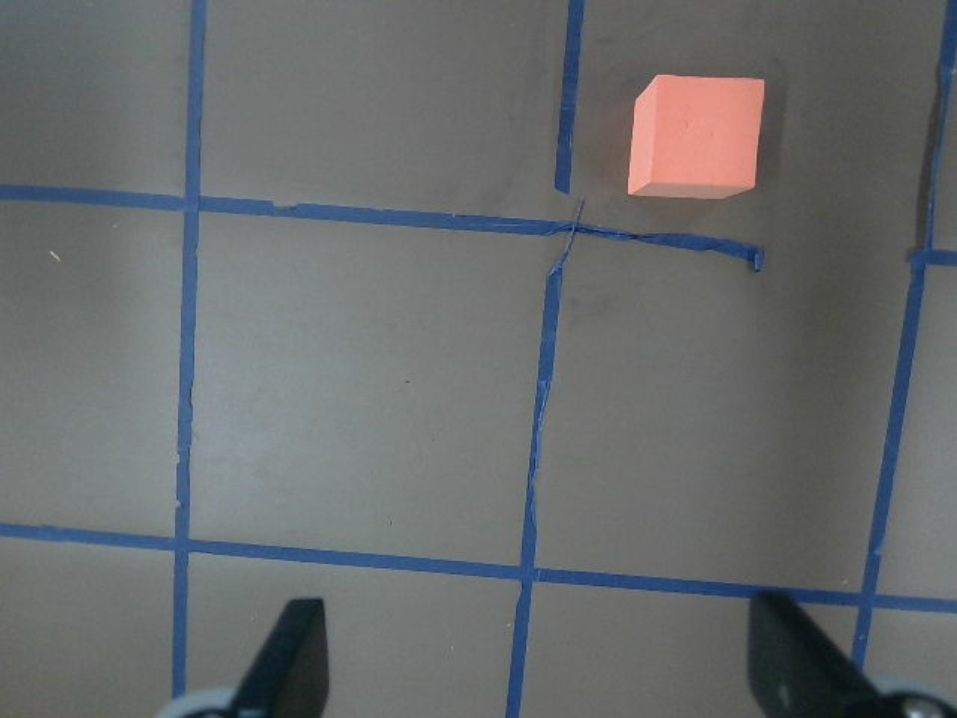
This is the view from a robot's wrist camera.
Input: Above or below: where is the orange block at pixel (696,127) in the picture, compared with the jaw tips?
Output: above
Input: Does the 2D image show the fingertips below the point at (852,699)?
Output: no
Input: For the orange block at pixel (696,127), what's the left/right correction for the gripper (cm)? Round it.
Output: right by 11 centimetres
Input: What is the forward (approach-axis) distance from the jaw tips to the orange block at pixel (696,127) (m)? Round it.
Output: about 0.25 metres
